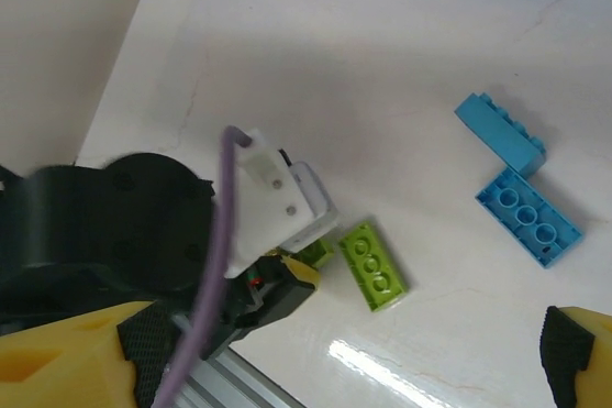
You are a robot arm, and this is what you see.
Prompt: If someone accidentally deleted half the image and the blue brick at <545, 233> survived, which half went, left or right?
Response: left

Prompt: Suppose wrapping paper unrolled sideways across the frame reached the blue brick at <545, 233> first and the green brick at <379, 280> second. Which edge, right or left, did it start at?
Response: right

